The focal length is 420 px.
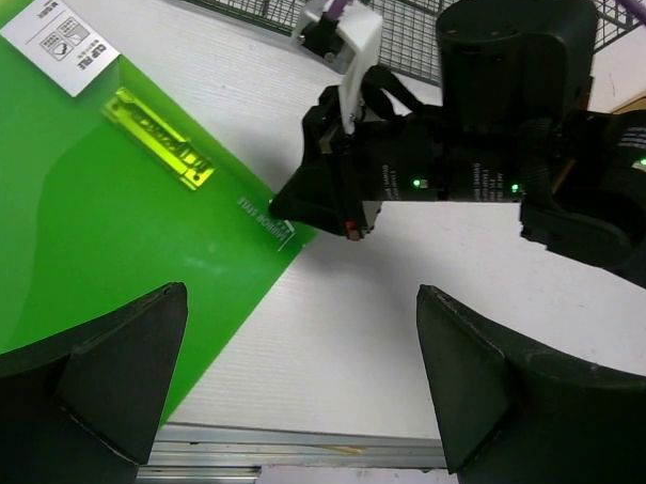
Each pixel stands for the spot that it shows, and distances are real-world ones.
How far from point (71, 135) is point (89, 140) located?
0.046 feet

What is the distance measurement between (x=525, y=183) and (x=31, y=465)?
227mm

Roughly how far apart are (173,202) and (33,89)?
140 mm

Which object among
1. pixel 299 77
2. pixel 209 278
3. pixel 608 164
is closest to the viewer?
pixel 608 164

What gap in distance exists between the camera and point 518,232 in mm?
477

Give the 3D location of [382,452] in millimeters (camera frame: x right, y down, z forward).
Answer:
(54, 190, 375)

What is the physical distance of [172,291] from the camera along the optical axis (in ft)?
0.446

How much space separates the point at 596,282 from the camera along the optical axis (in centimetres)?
50.5

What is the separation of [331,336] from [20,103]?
0.318 m

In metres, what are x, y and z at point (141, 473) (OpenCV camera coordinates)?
(-0.136, 0.173, 0.305)

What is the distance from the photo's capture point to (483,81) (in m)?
0.206

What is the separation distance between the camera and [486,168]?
246 mm

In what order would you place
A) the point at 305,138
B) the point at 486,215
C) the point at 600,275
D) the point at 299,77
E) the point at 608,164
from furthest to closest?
the point at 600,275 → the point at 486,215 → the point at 299,77 → the point at 305,138 → the point at 608,164

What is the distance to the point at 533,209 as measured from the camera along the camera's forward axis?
22.1 cm

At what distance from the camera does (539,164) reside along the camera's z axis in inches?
8.33

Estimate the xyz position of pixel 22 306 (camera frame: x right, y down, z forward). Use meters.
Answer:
(-0.221, 0.047, 0.300)

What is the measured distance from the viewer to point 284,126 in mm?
400

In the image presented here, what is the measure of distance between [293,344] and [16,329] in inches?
8.25

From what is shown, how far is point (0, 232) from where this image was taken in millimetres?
303

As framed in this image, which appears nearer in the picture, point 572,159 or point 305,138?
point 572,159

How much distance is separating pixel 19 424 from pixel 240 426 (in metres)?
0.298

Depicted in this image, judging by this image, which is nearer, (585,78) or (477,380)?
(477,380)

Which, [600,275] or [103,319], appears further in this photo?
[600,275]
